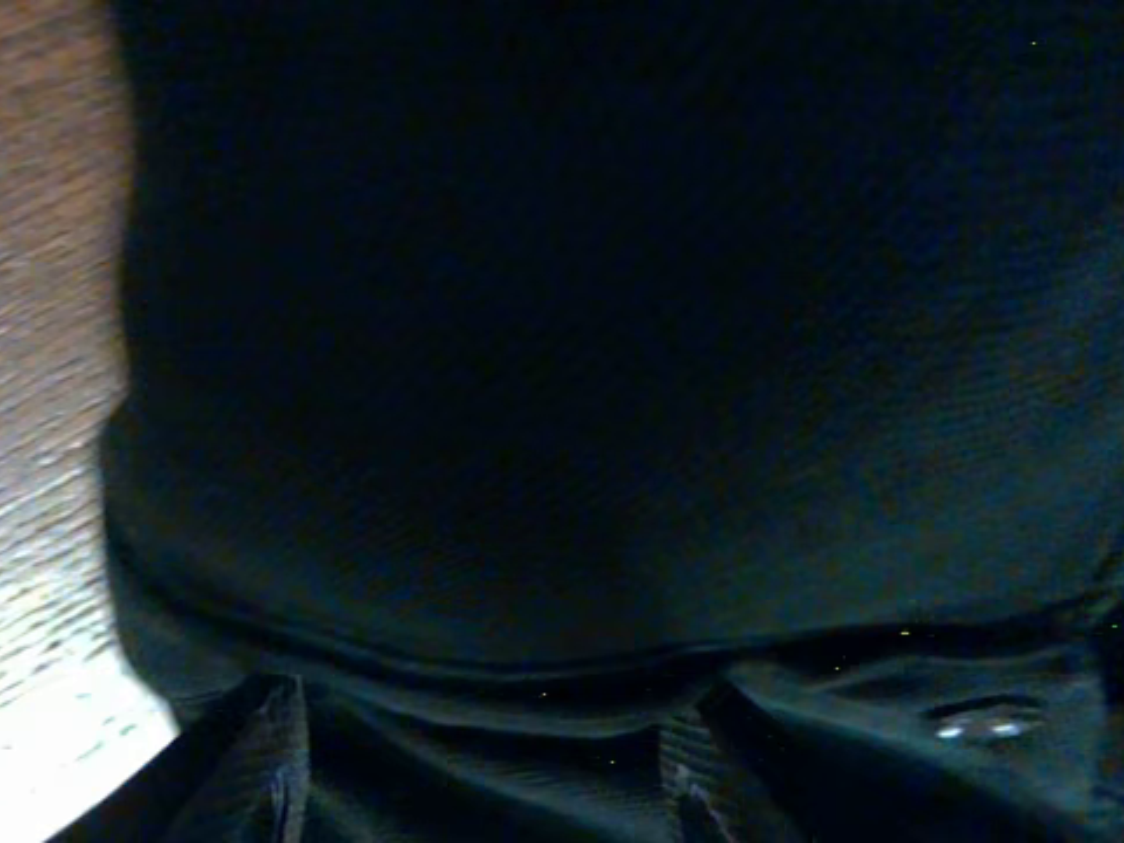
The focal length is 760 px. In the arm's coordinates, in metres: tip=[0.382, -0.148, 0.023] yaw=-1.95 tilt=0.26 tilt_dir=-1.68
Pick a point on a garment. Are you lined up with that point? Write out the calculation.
Garment: pixel (680, 314)
Spot straight below the gripper: (440, 569)
Gap right in the image ≈ 0.037 m
Gap up in the image ≈ 0.039 m
Image right, in the arm's axes = (cos(yaw), sin(yaw)) = (cos(-1.95), sin(-1.95)) = (-0.370, -0.929)
Image up, in the arm's axes = (-sin(yaw), cos(yaw)) = (0.929, -0.370)
Move = gap right × image right + gap up × image up = 0.037 × (-0.370, -0.929) + 0.039 × (0.929, -0.370) = (0.023, -0.049) m
New position = tip + move = (0.382, -0.148) + (0.023, -0.049) = (0.405, -0.197) m
Distance to move = √(0.023² + (-0.049)²) = 0.054 m
Lined up (within 0.02 m)? 0.054 ≥ 0.02, so no
